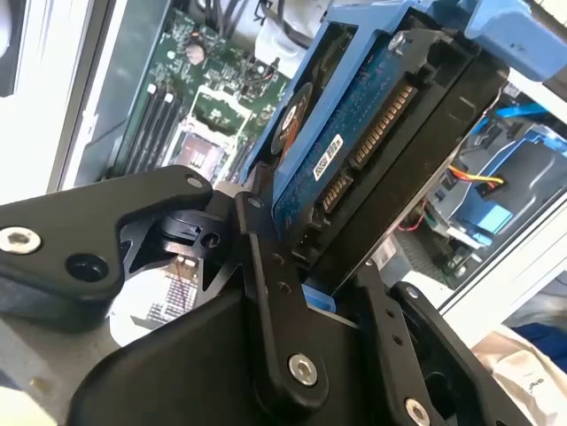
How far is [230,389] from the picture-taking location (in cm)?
6.4

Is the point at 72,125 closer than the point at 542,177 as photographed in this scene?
Yes

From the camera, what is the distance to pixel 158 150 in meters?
0.449

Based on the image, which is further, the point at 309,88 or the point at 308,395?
the point at 309,88

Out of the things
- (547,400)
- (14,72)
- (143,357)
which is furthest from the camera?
(547,400)

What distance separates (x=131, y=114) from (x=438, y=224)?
1.279ft

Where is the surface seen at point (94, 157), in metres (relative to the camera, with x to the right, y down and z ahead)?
(-0.199, -0.057, 0.370)

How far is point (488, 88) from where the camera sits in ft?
0.269

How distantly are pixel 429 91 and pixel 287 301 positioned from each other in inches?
2.42

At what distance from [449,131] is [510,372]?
1.023m

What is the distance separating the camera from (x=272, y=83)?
1.347 feet

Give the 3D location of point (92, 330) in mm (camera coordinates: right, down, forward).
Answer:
(-36, 22, 66)

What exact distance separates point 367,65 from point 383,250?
342mm

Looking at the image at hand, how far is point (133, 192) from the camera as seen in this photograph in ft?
0.297

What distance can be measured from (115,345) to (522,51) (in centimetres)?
10.3

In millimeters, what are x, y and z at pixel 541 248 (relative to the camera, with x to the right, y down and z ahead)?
(262, 37, 350)

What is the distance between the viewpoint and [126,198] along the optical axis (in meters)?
0.087

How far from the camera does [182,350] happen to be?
6.6 cm

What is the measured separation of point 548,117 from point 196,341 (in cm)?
34.3

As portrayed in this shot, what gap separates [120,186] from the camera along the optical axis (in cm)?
9.0

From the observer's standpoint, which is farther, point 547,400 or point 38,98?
point 547,400

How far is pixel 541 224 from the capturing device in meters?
0.332

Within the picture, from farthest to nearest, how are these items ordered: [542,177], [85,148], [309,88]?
1. [542,177]
2. [85,148]
3. [309,88]
